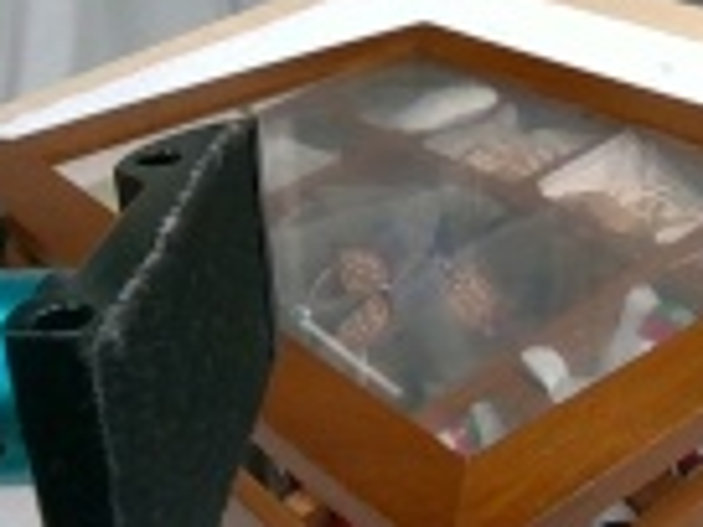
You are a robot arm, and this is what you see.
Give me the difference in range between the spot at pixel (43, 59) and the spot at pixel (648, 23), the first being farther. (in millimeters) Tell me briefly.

1228 mm.

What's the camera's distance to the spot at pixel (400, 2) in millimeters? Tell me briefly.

It's about 689 mm away.

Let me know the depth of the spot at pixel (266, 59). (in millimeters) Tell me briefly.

It's about 645 mm away.

